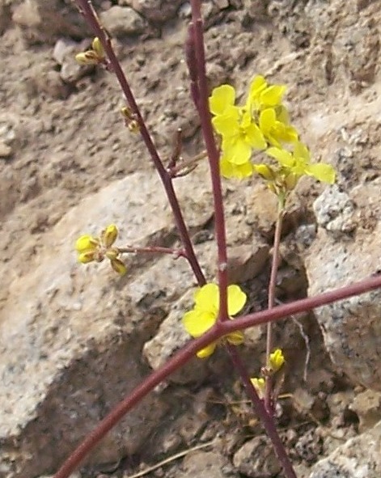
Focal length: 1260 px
Could you check if pixel (348, 176) is closer to the camera than 41 centimetres? Return a boolean.
Answer: True
I'd like the distance from the camera to the branching stem @ (273, 303). Tell me briefly.
Answer: Looks like 26.3 centimetres.
Say the depth of the yellow flower @ (211, 314). Tell me briefly.
Answer: Roughly 23.1 centimetres from the viewpoint.
Could you work out the distance between the yellow flower @ (211, 314) and the branching stem @ (273, 303)? Tell me briefly.
Answer: roughly 3.4 centimetres
What distance is the yellow petal @ (198, 322) from the camera at? Tell me briefly.
Answer: 23.0 centimetres, roughly.
Camera-to-flower cluster @ (261, 137) range? Answer in a sentence.
Answer: It's 22.9 centimetres away.
20 centimetres: is pixel (65, 102) farther than that from the camera? Return a boolean.
Answer: True
